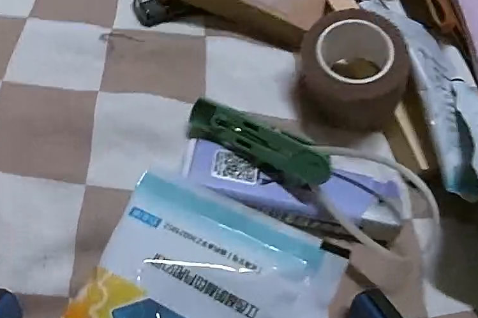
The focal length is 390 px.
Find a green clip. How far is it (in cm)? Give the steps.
Location: (286, 157)
Endpoints: (250, 163), (269, 126)
Span in pixels = √((269 − 250)² + (163 − 126)²) = 42 px
Real span ≈ 1.3 cm
Distance = focal length × real span / span in pixels = 390 × 1.3 / 42 = 12.1 cm
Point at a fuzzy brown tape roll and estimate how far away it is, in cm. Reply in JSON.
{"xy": [353, 56], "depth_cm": 13.2}
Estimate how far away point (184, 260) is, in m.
0.105
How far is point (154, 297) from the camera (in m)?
0.100
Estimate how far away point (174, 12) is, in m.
0.164
